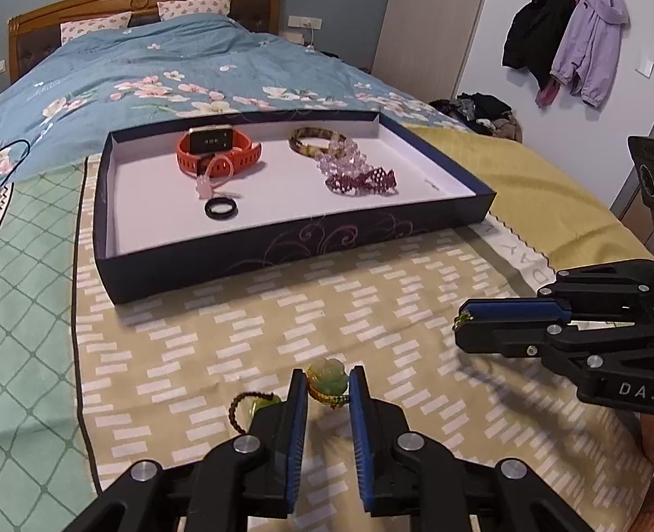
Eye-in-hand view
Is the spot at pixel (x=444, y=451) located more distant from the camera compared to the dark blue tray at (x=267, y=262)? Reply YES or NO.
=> NO.
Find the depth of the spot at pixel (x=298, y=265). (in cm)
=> The depth is 20.1 cm.
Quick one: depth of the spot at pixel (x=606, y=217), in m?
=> Approximately 0.396 m.
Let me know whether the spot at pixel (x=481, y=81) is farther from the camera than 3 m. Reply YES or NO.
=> NO.
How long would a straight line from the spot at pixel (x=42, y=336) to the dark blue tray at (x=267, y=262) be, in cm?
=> Close to 13.6 cm.
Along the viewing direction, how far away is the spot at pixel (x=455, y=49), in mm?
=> Around 1703 mm.
